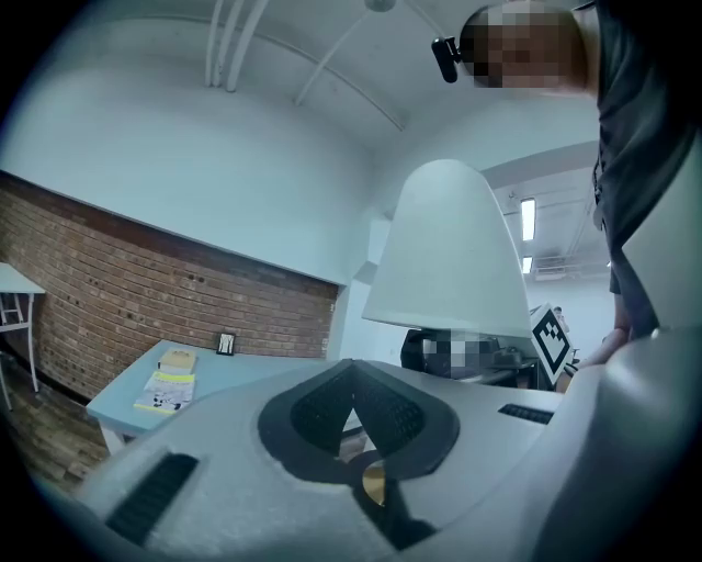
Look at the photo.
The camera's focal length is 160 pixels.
Determine whether the spot at [407, 134] is positioned at a distance of less than 3 feet from the camera.
(A) No (B) Yes
Answer: A
Determine whether the spot at [276, 285] is positioned at a distance of less than 7 feet from the camera.
(A) No (B) Yes
Answer: B
Determine whether the spot at [284, 128] is positioned at a distance of less than 3 feet from the camera.
(A) No (B) Yes
Answer: A
Determine whether the spot at [258, 305] is positioned at a distance of less than 6.1 feet from the camera.
(A) Yes (B) No
Answer: A
Determine whether the spot at [294, 133] is positioned at a distance of less than 2 feet from the camera.
(A) No (B) Yes
Answer: A
Determine whether the spot at [250, 246] is positioned at a distance of less than 4 feet from the camera.
(A) Yes (B) No
Answer: A
